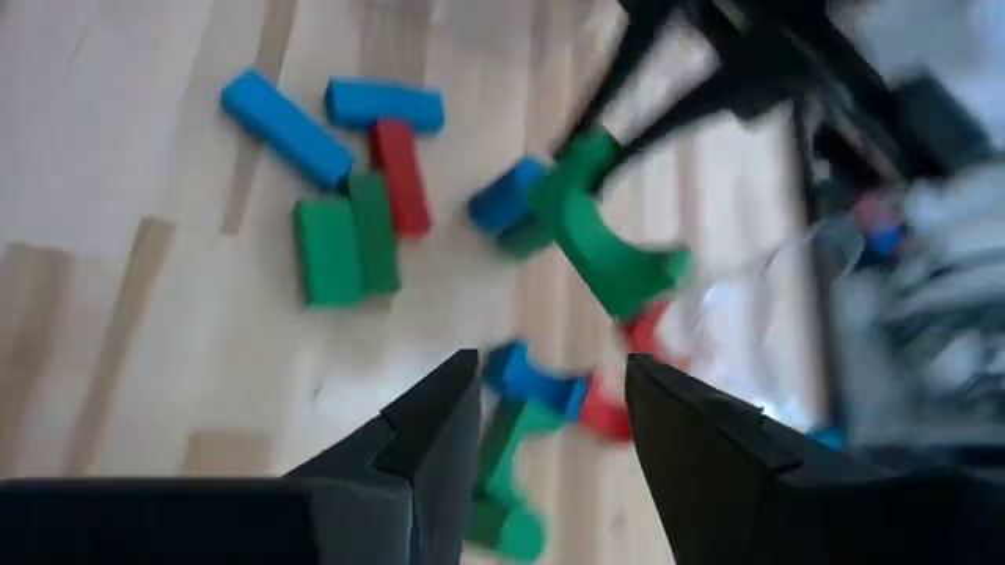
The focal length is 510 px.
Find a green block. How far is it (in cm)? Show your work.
Pixel: (368, 187)
Opposite edges: (364, 174), (385, 292)
Span in the image = √((385 − 364)² + (292 − 174)²) = 120 px
True span ≈ 7.3 cm
Depth = focal length × true span ÷ span in the image = 510 × 7.3 ÷ 120 = 31.0 cm
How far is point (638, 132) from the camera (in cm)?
17.7
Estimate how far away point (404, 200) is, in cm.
31.7
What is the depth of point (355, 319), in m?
0.297
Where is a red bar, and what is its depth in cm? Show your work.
Pixel: (393, 138)
Opposite edges: (387, 121), (411, 237)
Span in the image = √((411 − 387)² + (237 − 121)²) = 118 px
True span ≈ 7.7 cm
Depth = focal length × true span ÷ span in the image = 510 × 7.7 ÷ 118 = 33.3 cm
